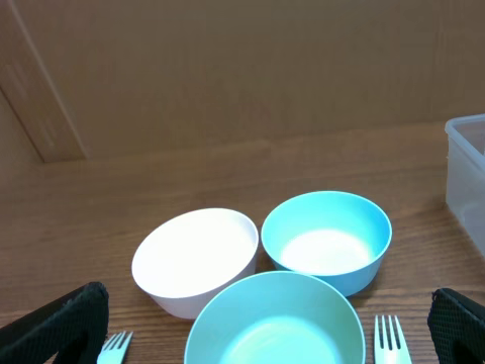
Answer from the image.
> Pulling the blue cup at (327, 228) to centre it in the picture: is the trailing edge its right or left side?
Right
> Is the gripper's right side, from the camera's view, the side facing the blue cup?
Yes
